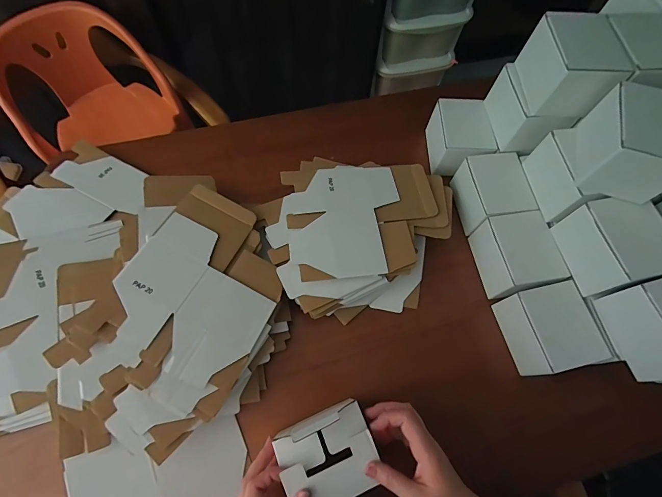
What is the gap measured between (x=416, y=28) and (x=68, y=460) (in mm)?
1456

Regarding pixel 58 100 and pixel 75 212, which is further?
pixel 58 100

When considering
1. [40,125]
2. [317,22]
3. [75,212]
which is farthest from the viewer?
[317,22]

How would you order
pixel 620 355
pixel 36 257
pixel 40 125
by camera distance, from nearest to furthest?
pixel 620 355, pixel 36 257, pixel 40 125

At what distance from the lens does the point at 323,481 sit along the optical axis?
39.0cm

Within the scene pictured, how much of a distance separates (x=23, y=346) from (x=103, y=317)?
0.429 feet

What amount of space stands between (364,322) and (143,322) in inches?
12.48

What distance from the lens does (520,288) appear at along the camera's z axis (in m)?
0.49

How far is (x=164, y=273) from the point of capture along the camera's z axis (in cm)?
46.9

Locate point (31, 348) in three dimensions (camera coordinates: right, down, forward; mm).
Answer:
(-396, 132, 452)

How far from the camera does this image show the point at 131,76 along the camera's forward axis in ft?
3.08

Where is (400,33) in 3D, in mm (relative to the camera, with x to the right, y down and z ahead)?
(250, -773, 1231)

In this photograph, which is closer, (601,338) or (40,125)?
(601,338)

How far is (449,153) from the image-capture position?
0.61 m

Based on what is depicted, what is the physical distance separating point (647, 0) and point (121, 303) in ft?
2.83

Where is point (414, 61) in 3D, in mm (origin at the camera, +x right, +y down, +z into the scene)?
(330, -739, 1356)

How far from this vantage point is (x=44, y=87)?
85.0 cm

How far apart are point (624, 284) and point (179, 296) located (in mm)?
570

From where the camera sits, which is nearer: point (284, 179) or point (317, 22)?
point (284, 179)

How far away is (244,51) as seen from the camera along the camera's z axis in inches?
45.16

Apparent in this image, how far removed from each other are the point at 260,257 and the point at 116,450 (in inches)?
11.97

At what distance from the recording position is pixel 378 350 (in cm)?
55.4

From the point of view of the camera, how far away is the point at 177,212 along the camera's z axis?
51.6 cm
